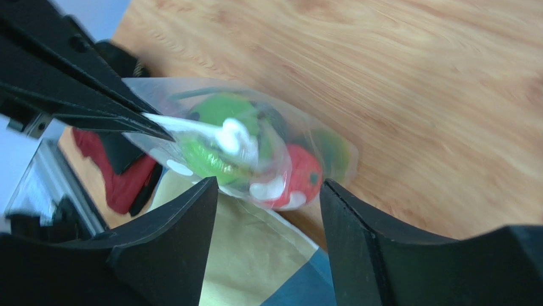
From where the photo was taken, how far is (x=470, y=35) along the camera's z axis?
0.305m

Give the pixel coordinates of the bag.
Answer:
[255,153]

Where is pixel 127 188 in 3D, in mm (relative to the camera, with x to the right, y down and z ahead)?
(-258, 63, 487)

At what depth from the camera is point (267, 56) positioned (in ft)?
1.400

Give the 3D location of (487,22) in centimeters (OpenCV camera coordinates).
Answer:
(23.6, -14.2, 29.9)

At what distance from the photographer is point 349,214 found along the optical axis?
0.307ft

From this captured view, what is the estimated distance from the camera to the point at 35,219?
1.655 feet

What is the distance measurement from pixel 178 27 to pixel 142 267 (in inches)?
22.34

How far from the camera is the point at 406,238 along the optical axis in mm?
68

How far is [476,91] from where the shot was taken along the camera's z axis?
0.968ft

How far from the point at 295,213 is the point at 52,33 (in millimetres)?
308

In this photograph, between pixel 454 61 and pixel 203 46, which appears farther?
pixel 203 46

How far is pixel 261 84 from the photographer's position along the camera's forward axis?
0.424m

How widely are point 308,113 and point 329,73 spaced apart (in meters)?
0.062

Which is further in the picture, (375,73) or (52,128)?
(52,128)

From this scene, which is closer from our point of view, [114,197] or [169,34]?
[114,197]

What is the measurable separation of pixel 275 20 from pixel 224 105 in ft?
0.888

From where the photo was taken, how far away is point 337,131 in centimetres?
36.0

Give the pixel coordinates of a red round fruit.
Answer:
(304,175)
